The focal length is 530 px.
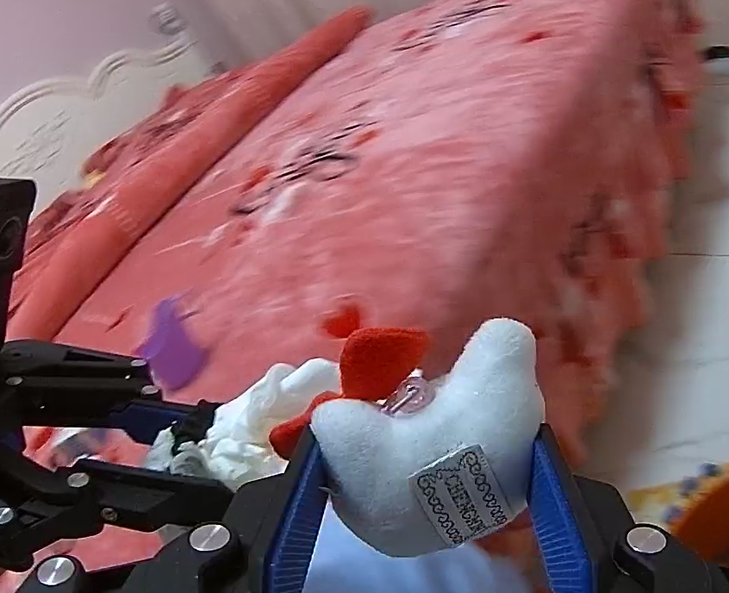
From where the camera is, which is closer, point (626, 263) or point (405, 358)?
point (405, 358)

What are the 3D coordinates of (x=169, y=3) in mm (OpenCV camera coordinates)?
(-1035, -1492, 2308)

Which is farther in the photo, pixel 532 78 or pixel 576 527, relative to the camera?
pixel 532 78

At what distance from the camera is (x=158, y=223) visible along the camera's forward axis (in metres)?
1.234

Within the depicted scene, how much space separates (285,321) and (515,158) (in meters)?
0.302

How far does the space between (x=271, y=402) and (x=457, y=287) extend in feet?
1.070

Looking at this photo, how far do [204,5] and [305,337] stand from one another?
8.618ft

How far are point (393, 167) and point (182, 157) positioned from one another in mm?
874

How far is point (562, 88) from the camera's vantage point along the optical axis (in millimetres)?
628

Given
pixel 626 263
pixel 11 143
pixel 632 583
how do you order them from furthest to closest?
pixel 11 143 → pixel 626 263 → pixel 632 583

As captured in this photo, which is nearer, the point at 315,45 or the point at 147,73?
the point at 315,45

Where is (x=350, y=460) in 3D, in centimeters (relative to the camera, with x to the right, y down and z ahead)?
(-0.3, 3.4, 10.7)

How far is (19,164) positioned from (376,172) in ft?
6.781

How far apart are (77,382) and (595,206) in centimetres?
64.2

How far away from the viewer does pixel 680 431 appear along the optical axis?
697mm

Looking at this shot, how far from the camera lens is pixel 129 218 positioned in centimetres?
120.1

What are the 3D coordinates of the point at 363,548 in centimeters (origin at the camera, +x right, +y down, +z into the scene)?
(-0.3, 15.2, 29.8)

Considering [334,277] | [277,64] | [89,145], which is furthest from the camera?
[89,145]

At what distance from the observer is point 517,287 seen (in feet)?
1.755

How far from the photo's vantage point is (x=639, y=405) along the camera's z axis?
2.535 ft

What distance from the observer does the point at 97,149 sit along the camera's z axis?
217.9 centimetres

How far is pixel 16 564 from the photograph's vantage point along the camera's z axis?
0.379ft

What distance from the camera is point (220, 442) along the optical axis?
17.8 cm
